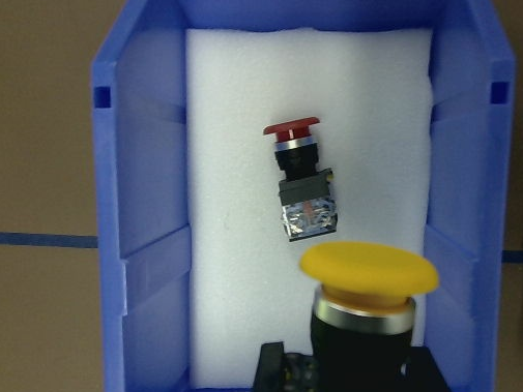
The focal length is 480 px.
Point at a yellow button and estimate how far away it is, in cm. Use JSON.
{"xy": [366, 268], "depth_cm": 13.3}
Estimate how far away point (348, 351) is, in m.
0.129
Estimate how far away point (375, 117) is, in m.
0.337
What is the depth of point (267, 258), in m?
0.349
